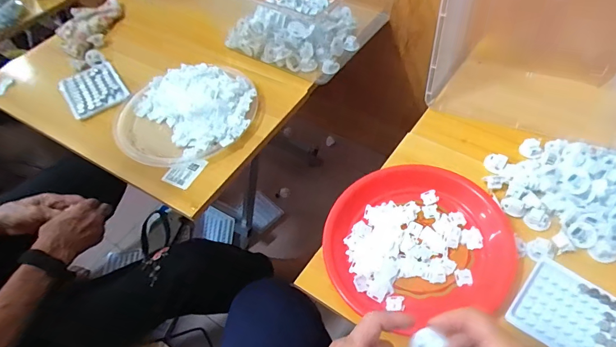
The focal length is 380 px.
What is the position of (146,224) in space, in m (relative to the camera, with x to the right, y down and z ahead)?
(-0.450, 0.148, 1.125)

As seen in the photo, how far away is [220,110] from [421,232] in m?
0.377

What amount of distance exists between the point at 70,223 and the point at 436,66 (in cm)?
62.1

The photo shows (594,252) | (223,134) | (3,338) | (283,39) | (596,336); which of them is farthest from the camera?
(283,39)

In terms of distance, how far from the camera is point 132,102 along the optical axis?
0.722m

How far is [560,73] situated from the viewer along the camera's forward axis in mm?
616

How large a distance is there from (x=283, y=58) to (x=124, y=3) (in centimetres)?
50.7

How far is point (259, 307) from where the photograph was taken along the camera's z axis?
1.948ft

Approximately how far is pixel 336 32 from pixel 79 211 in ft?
1.824

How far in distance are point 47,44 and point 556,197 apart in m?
1.079

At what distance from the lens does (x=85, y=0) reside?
130.5cm

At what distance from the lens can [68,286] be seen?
57.9 centimetres

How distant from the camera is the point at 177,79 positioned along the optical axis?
719mm

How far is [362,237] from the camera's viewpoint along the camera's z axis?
19.13 inches

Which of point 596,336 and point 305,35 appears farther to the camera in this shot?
point 305,35

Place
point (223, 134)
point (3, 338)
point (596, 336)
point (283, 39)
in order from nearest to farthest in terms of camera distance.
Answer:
point (596, 336)
point (3, 338)
point (223, 134)
point (283, 39)

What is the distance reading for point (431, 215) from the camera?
49.4cm

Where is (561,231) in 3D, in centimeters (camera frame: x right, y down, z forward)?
(31.7, 7.1, 43.5)

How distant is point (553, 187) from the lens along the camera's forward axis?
18.59 inches

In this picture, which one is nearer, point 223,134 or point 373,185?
point 373,185

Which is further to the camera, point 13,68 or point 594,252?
point 13,68

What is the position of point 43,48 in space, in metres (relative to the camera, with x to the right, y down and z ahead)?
(-0.584, -0.277, 0.943)

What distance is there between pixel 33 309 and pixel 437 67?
26.03 inches
